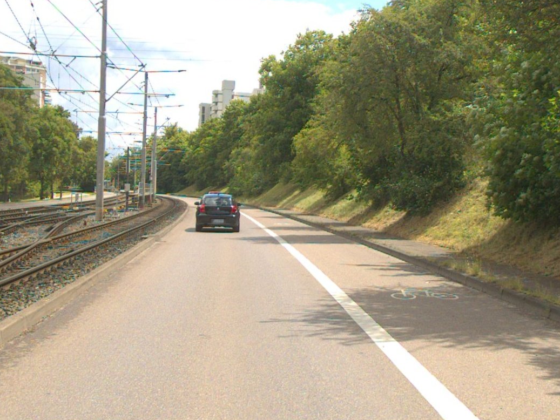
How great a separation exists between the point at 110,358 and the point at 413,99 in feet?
82.0

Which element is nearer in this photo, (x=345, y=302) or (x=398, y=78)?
(x=345, y=302)

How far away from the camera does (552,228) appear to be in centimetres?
1857

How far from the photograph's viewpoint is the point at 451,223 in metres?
26.1

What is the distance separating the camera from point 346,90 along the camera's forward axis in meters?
31.0

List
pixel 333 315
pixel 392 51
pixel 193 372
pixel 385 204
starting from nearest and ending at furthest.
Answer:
pixel 193 372, pixel 333 315, pixel 392 51, pixel 385 204

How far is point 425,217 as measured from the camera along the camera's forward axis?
95.8ft

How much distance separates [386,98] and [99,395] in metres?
24.0

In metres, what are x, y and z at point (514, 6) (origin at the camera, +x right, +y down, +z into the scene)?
(3.99, -3.29, 14.81)

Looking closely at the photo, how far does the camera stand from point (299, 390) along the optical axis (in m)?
6.98

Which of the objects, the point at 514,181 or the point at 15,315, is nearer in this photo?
the point at 15,315

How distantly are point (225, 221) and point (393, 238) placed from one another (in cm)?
781

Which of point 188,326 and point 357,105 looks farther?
point 357,105

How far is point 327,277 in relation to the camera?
16.3 m

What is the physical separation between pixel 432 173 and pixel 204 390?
23.5m

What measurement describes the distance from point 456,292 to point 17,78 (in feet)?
209

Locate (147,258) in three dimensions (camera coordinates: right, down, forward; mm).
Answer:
(-3054, 1060, 20121)

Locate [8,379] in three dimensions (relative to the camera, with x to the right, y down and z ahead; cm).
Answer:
(-225, 133, 720)

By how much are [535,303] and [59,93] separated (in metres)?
33.0

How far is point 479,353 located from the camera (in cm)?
860

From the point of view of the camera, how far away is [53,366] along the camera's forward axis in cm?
773

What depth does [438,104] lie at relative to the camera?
30039mm

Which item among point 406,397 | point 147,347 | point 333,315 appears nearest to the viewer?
point 406,397
